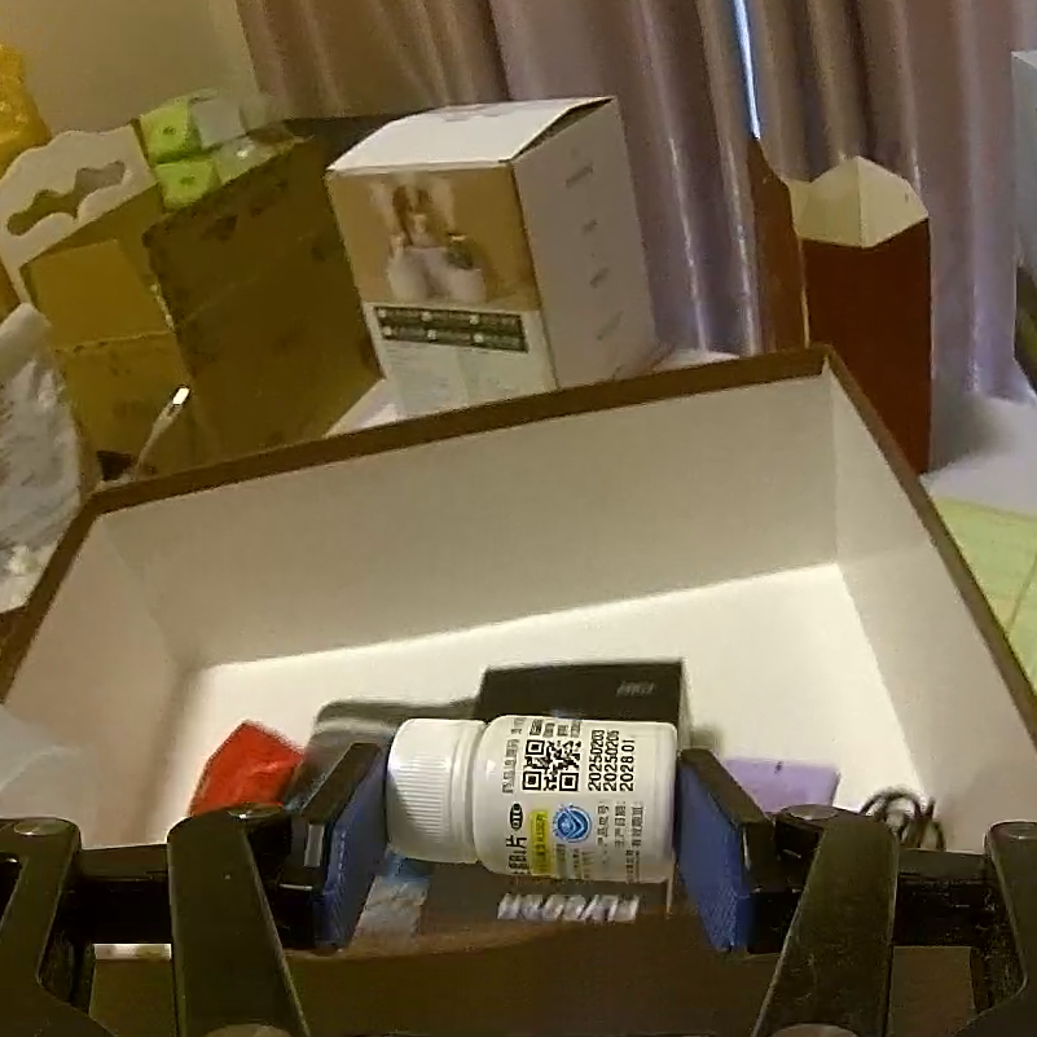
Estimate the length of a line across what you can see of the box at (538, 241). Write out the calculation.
True size ≈ 18.2 cm
Edge pixels: (355, 275), (638, 223)
Size in the image = √((638 - 355)² + (275 - 223)²) = 288 px
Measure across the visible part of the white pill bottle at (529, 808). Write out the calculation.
True size ≈ 2.3 cm
Edge pixels: (527, 876), (534, 717)
Size in the image = √((534 - 527)² + (876 - 717)²) = 159 px
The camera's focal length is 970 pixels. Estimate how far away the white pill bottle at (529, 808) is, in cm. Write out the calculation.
Depth = focal length × true size / size in the image = 970 × 2.3 / 159 = 14.0 cm
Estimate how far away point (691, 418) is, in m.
0.405
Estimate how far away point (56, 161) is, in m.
1.320
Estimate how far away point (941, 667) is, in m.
0.303
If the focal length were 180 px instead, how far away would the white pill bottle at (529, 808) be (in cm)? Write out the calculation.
Depth = focal length × true size / size in the image = 180 × 2.3 / 159 = 2.6 cm
